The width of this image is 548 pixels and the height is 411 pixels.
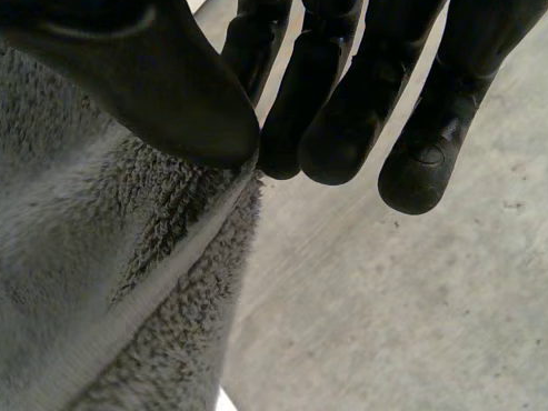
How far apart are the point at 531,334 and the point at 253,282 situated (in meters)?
0.452

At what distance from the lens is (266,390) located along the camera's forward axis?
0.759 m

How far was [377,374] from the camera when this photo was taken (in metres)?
0.697

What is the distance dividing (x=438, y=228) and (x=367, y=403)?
0.999 feet

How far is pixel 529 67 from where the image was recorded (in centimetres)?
70.7

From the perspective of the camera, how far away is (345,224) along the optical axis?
76.7 centimetres

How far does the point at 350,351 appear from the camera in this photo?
719 mm

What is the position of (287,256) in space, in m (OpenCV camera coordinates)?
(0.024, 0.092, 0.794)

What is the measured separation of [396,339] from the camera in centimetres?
69.8

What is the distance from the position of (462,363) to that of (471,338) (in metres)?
0.041

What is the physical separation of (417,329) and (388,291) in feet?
0.239

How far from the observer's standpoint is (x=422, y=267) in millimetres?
706

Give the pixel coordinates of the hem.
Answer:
[132, 309]

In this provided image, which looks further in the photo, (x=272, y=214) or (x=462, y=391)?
(x=272, y=214)

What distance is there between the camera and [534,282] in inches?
25.31

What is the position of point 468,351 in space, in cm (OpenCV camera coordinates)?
(29.4, 22.1, 65.6)
